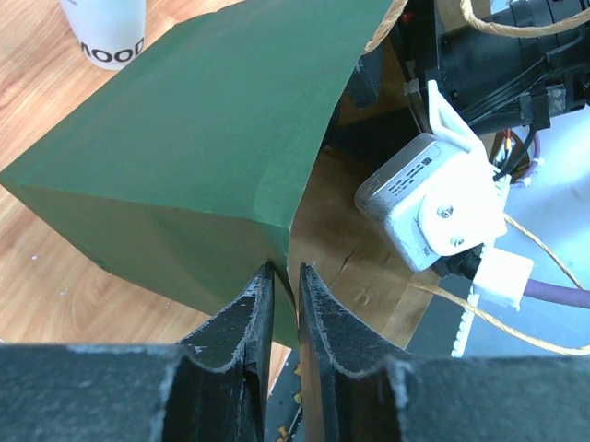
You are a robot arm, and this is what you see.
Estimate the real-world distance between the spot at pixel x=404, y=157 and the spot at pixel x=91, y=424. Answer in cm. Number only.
14.5

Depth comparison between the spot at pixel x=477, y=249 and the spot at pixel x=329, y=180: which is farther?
spot at pixel x=329, y=180

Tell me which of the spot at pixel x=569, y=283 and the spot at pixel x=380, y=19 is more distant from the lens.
spot at pixel x=569, y=283

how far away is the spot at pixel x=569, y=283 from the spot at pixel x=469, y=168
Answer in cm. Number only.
44.3

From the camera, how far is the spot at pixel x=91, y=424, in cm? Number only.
3.0

